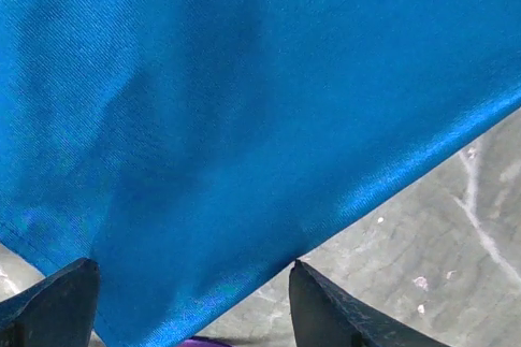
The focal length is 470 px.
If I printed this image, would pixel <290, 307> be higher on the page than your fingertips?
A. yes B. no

B

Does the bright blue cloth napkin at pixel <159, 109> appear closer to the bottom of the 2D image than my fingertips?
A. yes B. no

B

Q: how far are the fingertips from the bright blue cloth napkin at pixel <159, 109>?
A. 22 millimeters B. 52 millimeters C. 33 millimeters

B

